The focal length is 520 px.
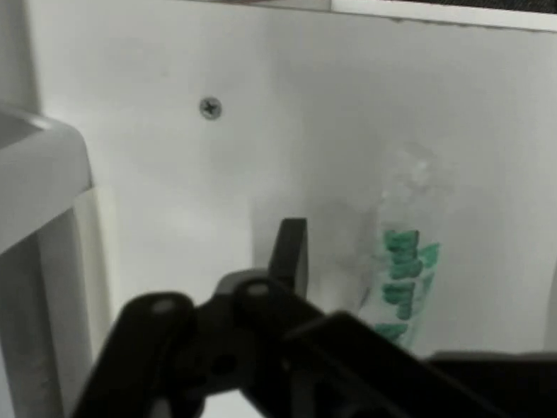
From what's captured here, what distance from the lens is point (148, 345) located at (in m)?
0.10

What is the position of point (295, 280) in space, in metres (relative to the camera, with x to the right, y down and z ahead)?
(0.004, 0.017, 0.126)

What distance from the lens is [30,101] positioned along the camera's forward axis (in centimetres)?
20.0

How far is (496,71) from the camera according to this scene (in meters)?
0.16

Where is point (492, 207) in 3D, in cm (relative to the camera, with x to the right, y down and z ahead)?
(7.7, 0.0, 17.8)

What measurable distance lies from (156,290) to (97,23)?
103 millimetres

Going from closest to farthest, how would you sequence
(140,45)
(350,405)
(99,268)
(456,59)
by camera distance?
(350,405), (456,59), (140,45), (99,268)

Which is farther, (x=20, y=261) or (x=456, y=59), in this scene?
(x=20, y=261)

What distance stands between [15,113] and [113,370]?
0.14m

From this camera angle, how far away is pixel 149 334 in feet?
0.33

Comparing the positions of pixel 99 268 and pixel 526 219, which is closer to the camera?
pixel 526 219

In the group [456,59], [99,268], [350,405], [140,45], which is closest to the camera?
[350,405]

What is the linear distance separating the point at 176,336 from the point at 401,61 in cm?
11.5

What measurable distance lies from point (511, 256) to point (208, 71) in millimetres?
127

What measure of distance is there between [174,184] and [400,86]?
9.0 centimetres

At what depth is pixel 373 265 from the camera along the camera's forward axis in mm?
195

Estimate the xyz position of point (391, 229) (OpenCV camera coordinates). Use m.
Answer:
(0.042, 0.008, 0.189)

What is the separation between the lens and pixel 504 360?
0.09m

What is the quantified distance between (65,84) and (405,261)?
0.14m

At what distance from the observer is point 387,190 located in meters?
0.18

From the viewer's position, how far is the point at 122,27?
0.18 meters

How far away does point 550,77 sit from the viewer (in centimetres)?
15.9
